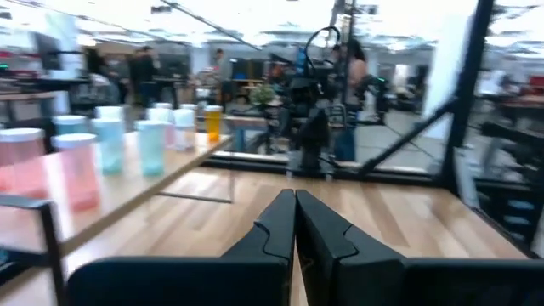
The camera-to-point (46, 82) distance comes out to 3.40 meters.
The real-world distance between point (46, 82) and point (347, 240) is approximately 4.49 meters.
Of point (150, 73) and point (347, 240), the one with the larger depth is point (150, 73).
